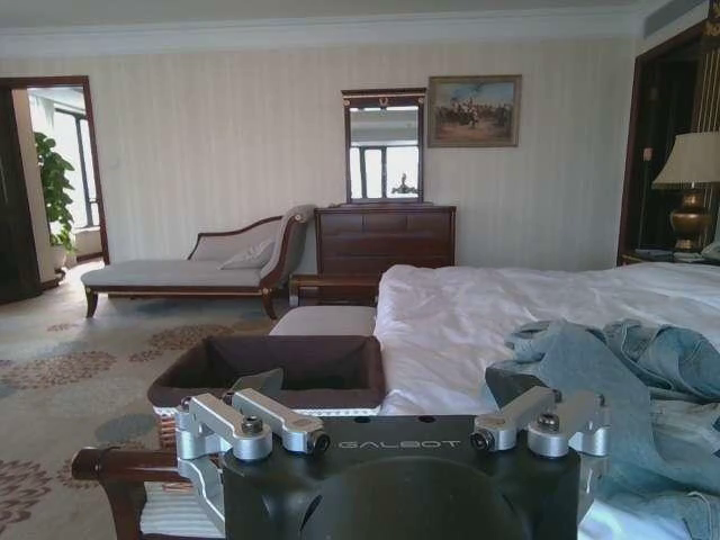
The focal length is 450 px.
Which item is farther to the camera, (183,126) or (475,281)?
(183,126)

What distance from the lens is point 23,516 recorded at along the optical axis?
1.398 meters

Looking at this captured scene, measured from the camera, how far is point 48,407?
2098 millimetres

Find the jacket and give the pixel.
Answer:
(630, 371)

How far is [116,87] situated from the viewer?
4.003 meters

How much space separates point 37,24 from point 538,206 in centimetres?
475.2

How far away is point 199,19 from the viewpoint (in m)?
3.779

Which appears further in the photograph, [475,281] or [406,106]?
[406,106]

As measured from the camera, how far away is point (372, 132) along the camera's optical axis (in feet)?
12.967

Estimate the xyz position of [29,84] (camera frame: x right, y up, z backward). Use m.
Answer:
(-3.057, 1.764, -4.059)

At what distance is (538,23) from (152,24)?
132.02 inches

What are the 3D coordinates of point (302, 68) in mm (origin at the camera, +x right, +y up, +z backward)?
(-523, 1842, -3909)

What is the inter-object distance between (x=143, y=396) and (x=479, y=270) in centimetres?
176.5

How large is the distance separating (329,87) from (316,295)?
1.852m

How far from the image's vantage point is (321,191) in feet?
13.444

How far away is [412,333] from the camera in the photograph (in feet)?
3.809

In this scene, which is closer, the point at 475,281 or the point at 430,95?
the point at 475,281

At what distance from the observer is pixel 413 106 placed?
12.786 feet
